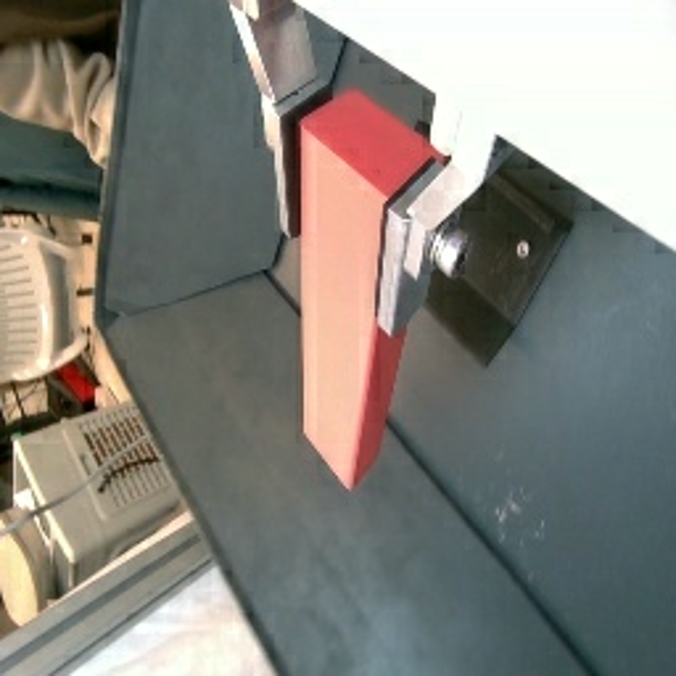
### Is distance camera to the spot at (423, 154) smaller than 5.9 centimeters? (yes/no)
no

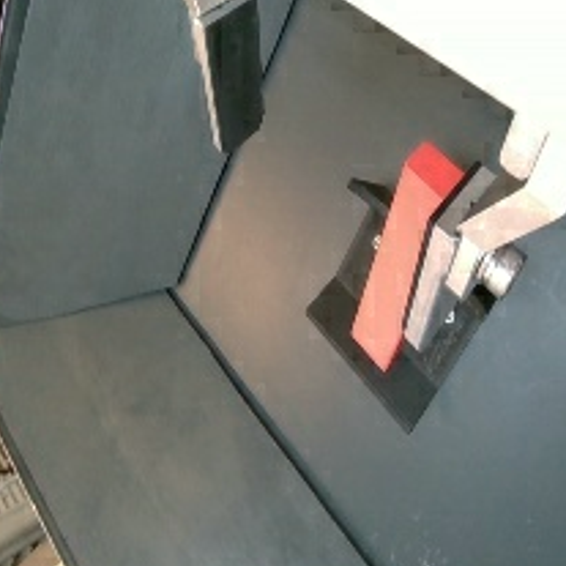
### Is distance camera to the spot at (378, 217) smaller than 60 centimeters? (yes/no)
yes

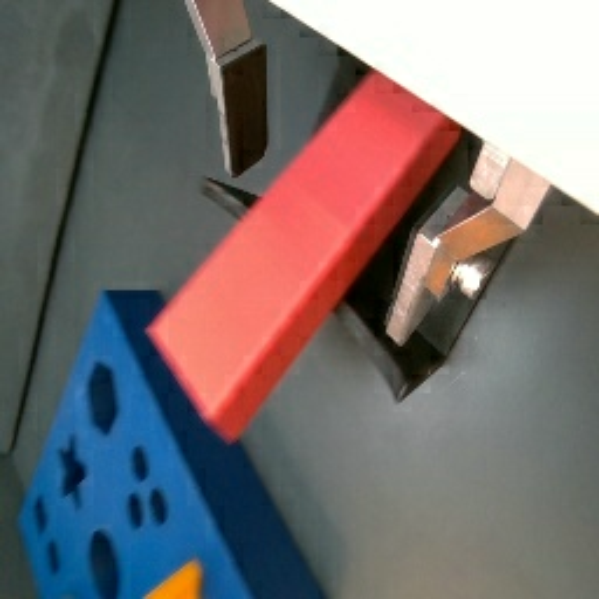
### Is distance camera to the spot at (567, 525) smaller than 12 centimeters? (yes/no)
no

